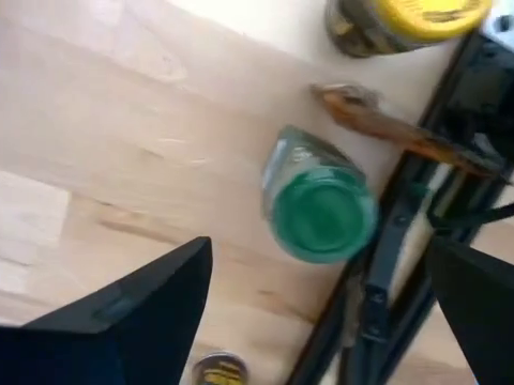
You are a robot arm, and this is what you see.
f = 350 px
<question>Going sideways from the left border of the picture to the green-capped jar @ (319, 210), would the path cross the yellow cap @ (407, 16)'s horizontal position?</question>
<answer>no</answer>
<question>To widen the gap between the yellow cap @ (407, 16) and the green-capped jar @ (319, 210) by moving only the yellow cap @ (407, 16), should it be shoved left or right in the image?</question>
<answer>right</answer>
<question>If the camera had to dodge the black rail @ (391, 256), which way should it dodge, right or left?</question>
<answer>left</answer>
